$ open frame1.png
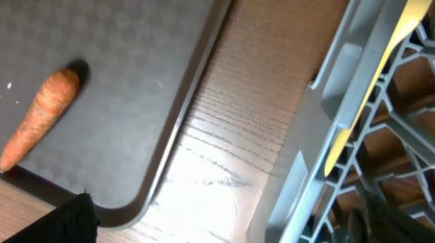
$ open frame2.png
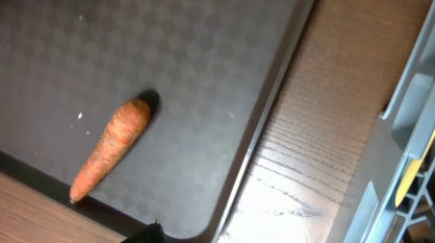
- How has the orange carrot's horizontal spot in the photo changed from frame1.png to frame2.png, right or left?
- Right.
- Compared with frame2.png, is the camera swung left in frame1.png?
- No.
